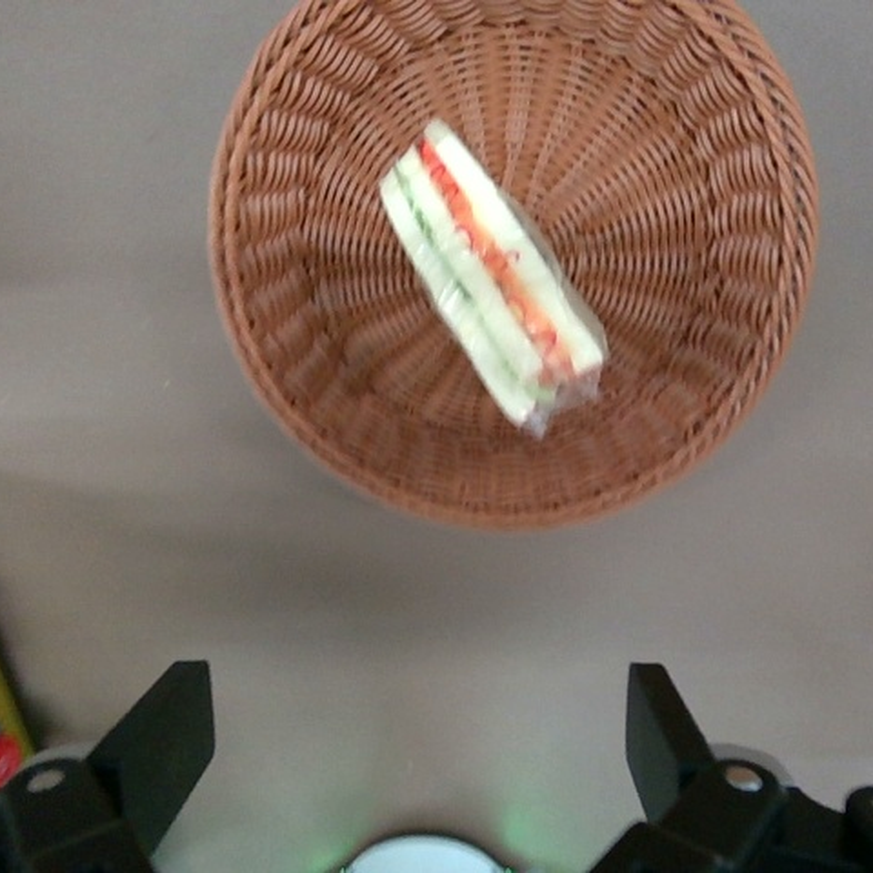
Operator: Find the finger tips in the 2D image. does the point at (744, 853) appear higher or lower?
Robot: The point at (744, 853) is lower in the 2D image.
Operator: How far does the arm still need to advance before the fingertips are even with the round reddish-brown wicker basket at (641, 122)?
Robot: 217 mm more.
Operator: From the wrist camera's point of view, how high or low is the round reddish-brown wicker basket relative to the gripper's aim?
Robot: I'd say 179 mm up.
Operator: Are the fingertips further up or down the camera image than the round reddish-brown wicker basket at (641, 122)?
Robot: In the camera image, the fingertips appear further down.
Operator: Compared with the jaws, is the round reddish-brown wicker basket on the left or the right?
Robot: Pretty sure it's right.
